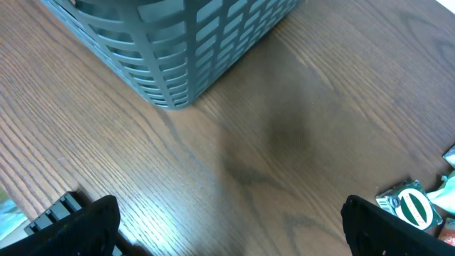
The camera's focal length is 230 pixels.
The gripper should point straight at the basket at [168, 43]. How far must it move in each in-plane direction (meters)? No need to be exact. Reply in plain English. To aim the arm at the basket, jog it 0.04m to the left and 0.05m up.
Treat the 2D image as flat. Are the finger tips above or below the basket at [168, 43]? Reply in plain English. The finger tips appear below the basket at [168, 43] in the 2D image.
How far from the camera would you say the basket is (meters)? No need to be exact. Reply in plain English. The estimated depth of the basket from the camera is 0.17m.
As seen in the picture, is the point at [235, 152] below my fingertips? No.
